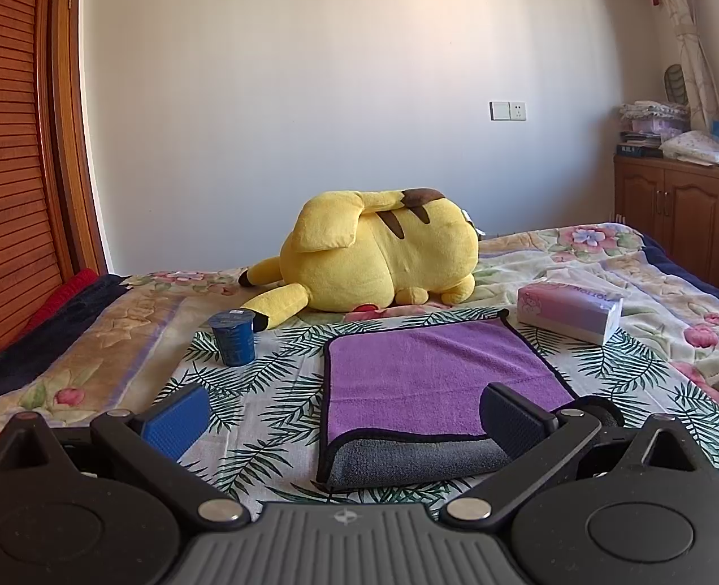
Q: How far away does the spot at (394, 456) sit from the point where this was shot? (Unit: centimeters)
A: 33.7 centimeters
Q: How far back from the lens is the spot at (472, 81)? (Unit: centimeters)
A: 157.5 centimeters
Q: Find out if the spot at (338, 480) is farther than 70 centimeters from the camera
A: no
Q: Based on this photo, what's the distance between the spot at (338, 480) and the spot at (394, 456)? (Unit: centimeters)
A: 5.1 centimeters
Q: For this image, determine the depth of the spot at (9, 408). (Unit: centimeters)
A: 38.4 centimeters
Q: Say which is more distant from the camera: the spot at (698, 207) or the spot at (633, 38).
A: the spot at (633, 38)
